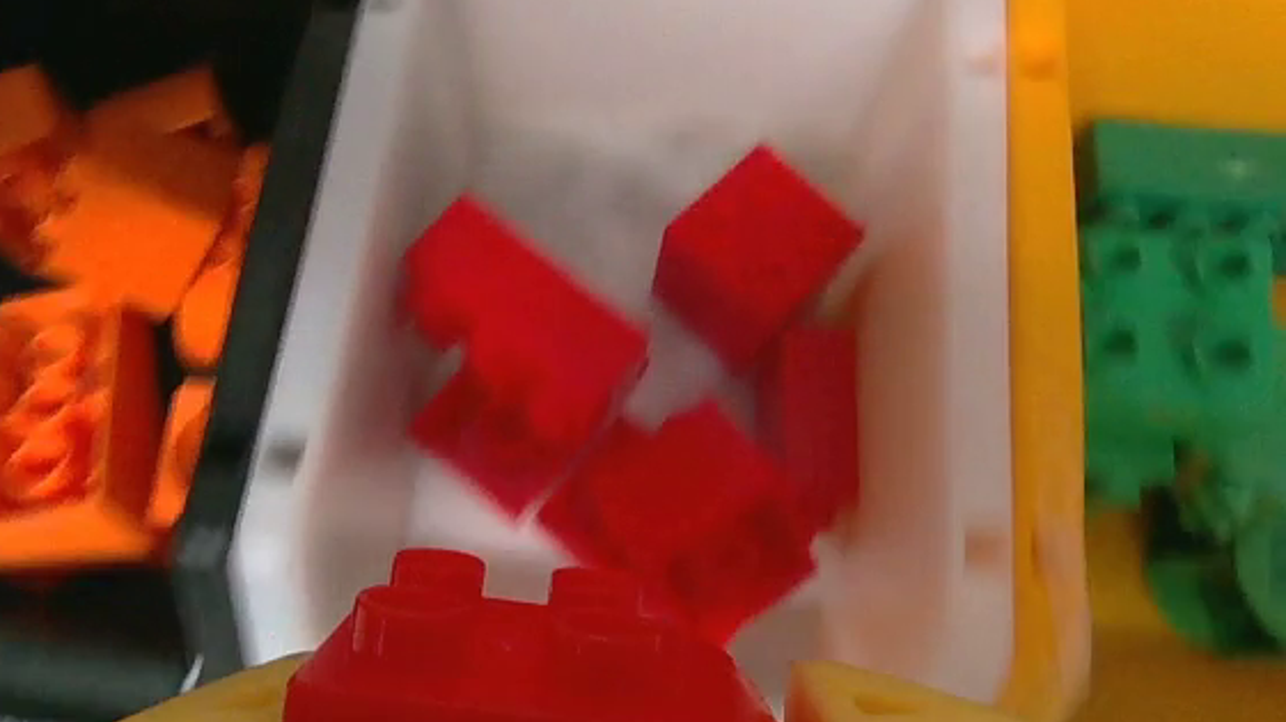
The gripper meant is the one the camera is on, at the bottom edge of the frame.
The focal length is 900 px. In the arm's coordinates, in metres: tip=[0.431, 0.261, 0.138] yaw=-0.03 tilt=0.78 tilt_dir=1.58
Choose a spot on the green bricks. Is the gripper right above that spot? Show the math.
Green bricks: pixel (1172, 310)
Spot straight below the gripper: (570, 707)
Gap right in the image ≈ 0.102 m
Gap up in the image ≈ 0.060 m
Image right, in the arm's axes = (cos(yaw), sin(yaw)) = (cos(-0.03), sin(-0.03)) = (1.000, -0.030)
Image up, in the arm's axes = (-sin(yaw), cos(yaw)) = (0.030, 1.000)
Move = gap right * image right + gap up * image up = 0.102 * (1.000, -0.030) + 0.060 * (0.030, 1.000) = (0.104, 0.057) m
New position = tip + move = (0.431, 0.261) + (0.104, 0.057) = (0.535, 0.318) m
Length of the move = sqrt(0.104^2 + 0.057^2) = 0.119 m
Lined up (within 0.02 m)? 0.119 >= 0.02, so no
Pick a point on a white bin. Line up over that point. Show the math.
White bin: pixel (507, 24)
Spot straight below the gripper: (570, 707)
Gap right in the image ≈ -0.013 m
Gap up in the image ≈ 0.147 m
Image right, in the arm's axes = (cos(yaw), sin(yaw)) = (cos(-0.03), sin(-0.03)) = (1.000, -0.030)
Image up, in the arm's axes = (-sin(yaw), cos(yaw)) = (0.030, 1.000)
Move = gap right * image right + gap up * image up = -0.013 * (1.000, -0.030) + 0.147 * (0.030, 1.000) = (-0.009, 0.147) m
New position = tip + move = (0.431, 0.261) + (-0.009, 0.147) = (0.422, 0.408) m
Length of the move = sqrt((-0.009)^2 + 0.147^2) = 0.147 m
Lined up to begin with (within 0.02 m)? 0.147 >= 0.02, so no
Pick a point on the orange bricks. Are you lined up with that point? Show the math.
Orange bricks: pixel (49, 390)
Spot straight below the gripper: (570, 707)
Gap right in the image ≈ -0.119 m
Gap up in the image ≈ 0.066 m
Image right, in the arm's axes = (cos(yaw), sin(yaw)) = (cos(-0.03), sin(-0.03)) = (1.000, -0.030)
Image up, in the arm's axes = (-sin(yaw), cos(yaw)) = (0.030, 1.000)
Move = gap right * image right + gap up * image up = -0.119 * (1.000, -0.030) + 0.066 * (0.030, 1.000) = (-0.117, 0.070) m
New position = tip + move = (0.431, 0.261) + (-0.117, 0.070) = (0.314, 0.331) m
Length of the move = sqrt((-0.117)^2 + 0.070^2) = 0.136 m
Lined up (within 0.02 m)? 0.136 >= 0.02, so no
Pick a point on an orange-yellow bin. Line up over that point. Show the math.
Orange-yellow bin: pixel (1163, 35)
Spot straight below the gripper: (570, 707)
Gap right in the image ≈ 0.122 m
Gap up in the image ≈ 0.125 m
Image right, in the arm's axes = (cos(yaw), sin(yaw)) = (cos(-0.03), sin(-0.03)) = (1.000, -0.030)
Image up, in the arm's axes = (-sin(yaw), cos(yaw)) = (0.030, 1.000)
Move = gap right * image right + gap up * image up = 0.122 * (1.000, -0.030) + 0.125 * (0.030, 1.000) = (0.126, 0.121) m
New position = tip + move = (0.431, 0.261) + (0.126, 0.121) = (0.557, 0.382) m
Length of the move = sqrt(0.126^2 + 0.121^2) = 0.175 m
Lined up to begin with (within 0.02 m)? 0.175 >= 0.02, so no
